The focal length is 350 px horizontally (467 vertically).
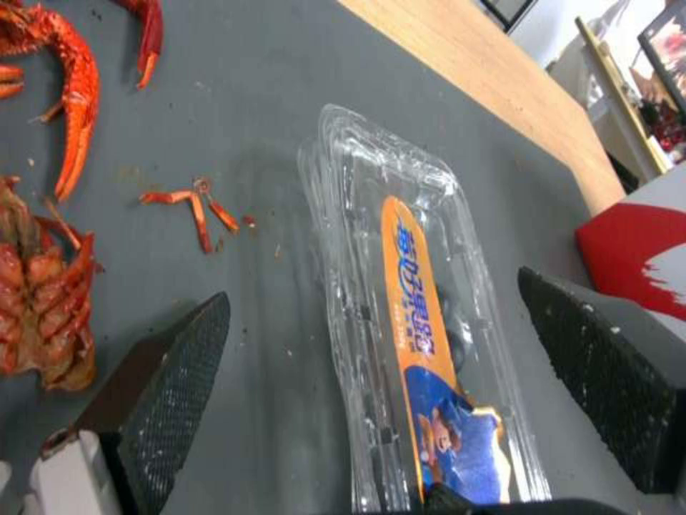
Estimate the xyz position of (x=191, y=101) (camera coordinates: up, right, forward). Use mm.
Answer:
(59, -75, 173)

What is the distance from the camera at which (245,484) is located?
0.124 m

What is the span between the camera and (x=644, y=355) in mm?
70

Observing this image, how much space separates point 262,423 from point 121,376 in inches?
2.36

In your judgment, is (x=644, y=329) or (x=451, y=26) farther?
(x=451, y=26)

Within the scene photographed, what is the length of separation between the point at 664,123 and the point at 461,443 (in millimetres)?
1774

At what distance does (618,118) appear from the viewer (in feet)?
4.011

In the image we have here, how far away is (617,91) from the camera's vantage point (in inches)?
48.57

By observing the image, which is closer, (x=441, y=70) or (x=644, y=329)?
(x=644, y=329)

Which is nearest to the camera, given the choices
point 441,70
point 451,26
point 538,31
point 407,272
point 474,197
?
point 407,272

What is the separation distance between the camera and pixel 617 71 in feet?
4.655

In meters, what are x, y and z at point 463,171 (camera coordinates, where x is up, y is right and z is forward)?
(0.059, 0.108, 0.306)

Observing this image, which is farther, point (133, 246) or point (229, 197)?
point (229, 197)

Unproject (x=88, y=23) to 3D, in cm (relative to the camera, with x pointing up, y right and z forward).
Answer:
(8.0, -11.4, 15.6)

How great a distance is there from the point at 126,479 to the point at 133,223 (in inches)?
3.33

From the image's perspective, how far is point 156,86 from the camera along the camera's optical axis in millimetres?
165

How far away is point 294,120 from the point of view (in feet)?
0.688

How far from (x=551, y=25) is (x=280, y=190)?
3510 millimetres

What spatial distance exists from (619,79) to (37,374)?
181.7 centimetres

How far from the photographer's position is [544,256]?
0.335 metres

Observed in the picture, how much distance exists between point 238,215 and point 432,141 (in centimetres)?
19.2

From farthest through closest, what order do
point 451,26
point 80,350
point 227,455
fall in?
point 451,26 → point 227,455 → point 80,350

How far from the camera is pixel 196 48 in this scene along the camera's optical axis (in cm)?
18.8
